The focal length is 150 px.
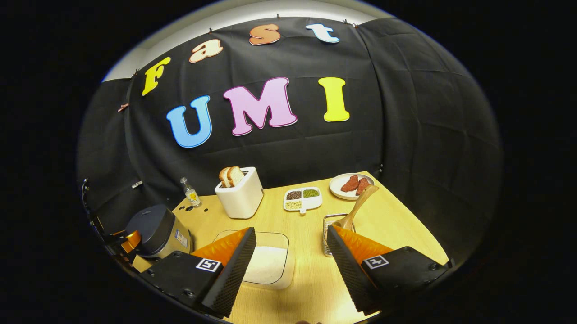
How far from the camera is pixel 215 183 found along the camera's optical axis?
2.677 ft

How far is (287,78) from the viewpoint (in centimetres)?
67.3

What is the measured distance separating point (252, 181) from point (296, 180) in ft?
1.09

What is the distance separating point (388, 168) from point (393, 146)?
0.18 meters

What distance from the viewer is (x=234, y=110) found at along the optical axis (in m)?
0.68

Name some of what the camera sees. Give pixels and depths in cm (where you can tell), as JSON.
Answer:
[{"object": "white toaster", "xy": [241, 193], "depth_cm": 49.9}, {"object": "wire chopstick holder", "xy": [327, 248]}, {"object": "wooden table", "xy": [311, 288]}, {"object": "cooker", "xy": [155, 229]}, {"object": "small bottle", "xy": [191, 193], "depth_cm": 63.1}, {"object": "wooden spoon", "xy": [366, 194], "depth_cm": 28.9}]

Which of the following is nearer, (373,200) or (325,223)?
(325,223)

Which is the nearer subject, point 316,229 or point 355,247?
point 355,247

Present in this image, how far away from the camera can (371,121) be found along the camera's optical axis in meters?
0.82

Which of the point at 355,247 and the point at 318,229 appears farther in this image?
the point at 318,229

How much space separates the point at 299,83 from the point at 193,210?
99.3 centimetres

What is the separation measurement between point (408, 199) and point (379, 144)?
1.613ft

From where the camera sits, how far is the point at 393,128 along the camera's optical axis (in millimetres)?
768

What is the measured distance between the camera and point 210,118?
0.68m

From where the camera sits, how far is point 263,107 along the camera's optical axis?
70.4cm

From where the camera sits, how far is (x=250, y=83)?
64.6cm

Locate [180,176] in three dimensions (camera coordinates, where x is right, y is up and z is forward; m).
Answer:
(-0.716, -0.083, 0.764)

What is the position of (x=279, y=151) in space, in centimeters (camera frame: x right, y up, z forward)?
(-5.7, 8.4, 79.2)
